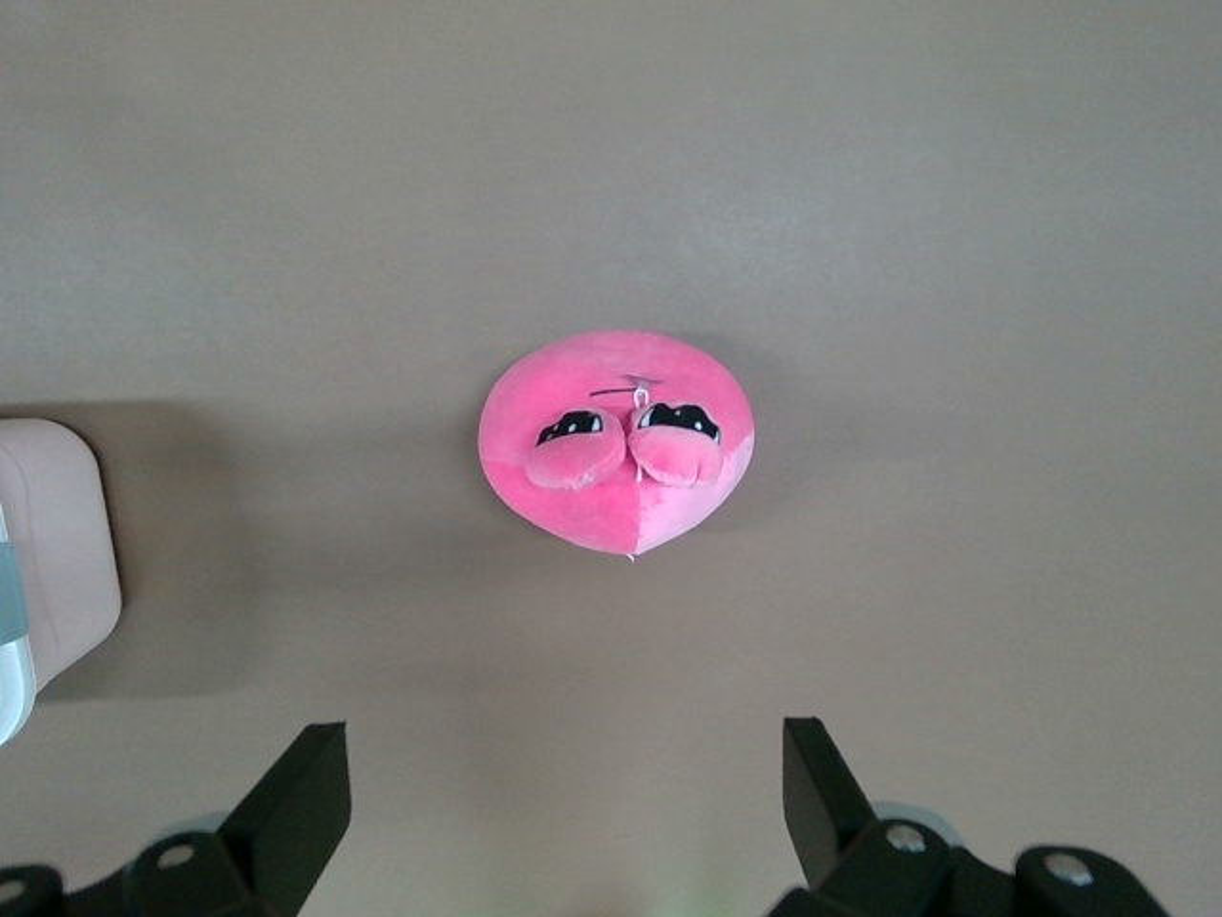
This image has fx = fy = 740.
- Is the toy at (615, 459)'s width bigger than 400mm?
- Nope.
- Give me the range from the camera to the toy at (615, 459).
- It's 41cm away.
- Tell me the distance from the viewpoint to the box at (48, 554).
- I'd estimate 52cm.
